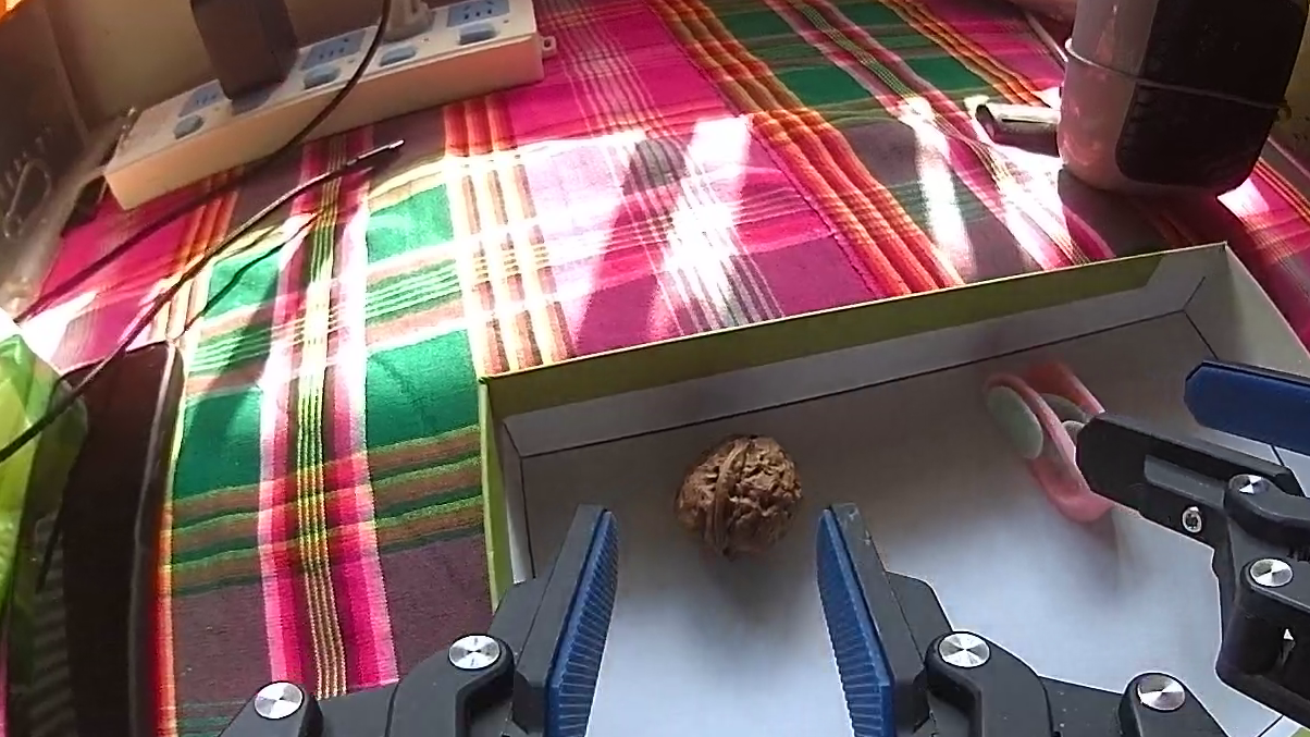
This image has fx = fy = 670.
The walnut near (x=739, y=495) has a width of 28 millimetres.
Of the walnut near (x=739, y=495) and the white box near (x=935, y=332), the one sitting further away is the white box.
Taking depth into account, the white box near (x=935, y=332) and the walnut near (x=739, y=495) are 73 millimetres apart.
